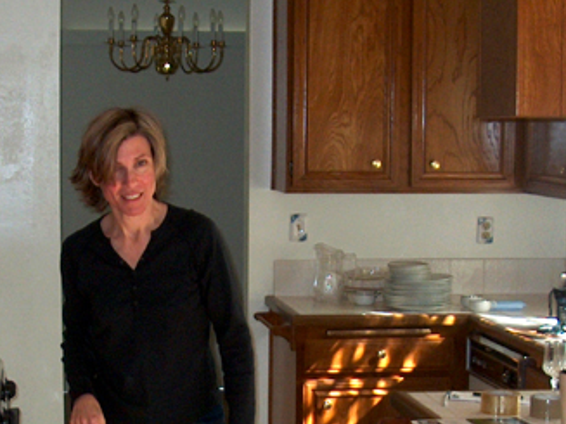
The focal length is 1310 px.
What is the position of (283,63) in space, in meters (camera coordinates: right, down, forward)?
(0.00, -0.57, 5.12)

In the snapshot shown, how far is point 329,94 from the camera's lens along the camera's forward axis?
5013 millimetres

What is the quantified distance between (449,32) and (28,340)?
79.2 inches

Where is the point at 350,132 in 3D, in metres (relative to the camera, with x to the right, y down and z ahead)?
(0.25, -0.30, 5.03)

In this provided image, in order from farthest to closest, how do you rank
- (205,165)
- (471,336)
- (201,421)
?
1. (205,165)
2. (471,336)
3. (201,421)

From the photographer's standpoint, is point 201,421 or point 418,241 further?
point 418,241

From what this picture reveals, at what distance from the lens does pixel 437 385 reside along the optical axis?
4.81 m

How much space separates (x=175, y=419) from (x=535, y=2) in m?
1.24

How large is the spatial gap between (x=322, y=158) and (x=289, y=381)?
2.80ft

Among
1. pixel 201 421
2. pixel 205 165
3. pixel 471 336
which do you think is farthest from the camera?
pixel 205 165

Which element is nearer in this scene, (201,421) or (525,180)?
(201,421)

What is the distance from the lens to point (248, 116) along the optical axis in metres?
5.28

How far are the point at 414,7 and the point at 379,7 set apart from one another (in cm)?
13

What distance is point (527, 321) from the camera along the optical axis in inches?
185

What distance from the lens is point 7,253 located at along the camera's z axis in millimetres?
5087

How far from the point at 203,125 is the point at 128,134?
6653 millimetres

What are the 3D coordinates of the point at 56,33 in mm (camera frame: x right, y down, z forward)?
(-871, -682, 5078)

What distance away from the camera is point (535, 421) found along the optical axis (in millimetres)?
3038

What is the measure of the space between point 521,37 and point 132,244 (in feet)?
3.28

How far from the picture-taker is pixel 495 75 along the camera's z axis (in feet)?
10.5

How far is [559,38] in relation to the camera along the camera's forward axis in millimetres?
3067

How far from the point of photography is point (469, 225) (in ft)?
18.0
